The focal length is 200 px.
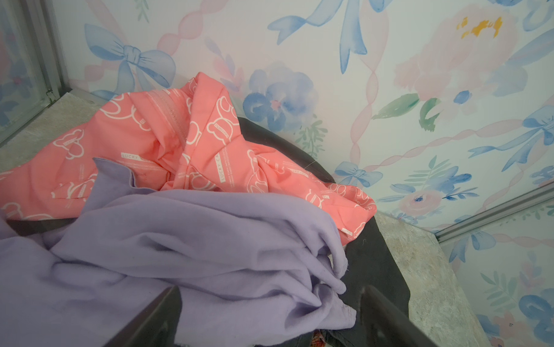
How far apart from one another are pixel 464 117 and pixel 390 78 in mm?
209

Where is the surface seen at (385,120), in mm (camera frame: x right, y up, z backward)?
(240, 109, -464)

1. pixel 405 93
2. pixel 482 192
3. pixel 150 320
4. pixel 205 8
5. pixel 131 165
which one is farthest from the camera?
pixel 482 192

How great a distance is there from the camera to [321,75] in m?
0.394

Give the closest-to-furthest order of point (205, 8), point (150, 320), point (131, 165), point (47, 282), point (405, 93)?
point (150, 320), point (47, 282), point (131, 165), point (205, 8), point (405, 93)

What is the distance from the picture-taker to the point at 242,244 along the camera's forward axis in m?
0.174

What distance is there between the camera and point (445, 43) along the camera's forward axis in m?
0.363

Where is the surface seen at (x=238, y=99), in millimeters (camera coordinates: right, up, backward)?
(-80, 141, -420)

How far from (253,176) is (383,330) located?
0.178 meters

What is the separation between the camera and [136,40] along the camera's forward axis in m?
0.342

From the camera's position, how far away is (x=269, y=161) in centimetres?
29.9

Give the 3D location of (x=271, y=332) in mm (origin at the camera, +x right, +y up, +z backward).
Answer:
(-5, -142, -190)

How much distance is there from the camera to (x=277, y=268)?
0.208 m

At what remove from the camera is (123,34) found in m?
0.336

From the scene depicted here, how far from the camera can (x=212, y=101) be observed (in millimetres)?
239

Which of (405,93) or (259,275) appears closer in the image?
(259,275)

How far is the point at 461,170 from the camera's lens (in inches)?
22.71

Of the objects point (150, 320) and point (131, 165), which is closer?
point (150, 320)

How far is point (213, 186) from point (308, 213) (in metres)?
0.107

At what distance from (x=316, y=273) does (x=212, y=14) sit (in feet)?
1.299

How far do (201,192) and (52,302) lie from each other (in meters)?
0.152

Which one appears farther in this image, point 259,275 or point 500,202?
point 500,202

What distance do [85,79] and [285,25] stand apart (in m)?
0.388
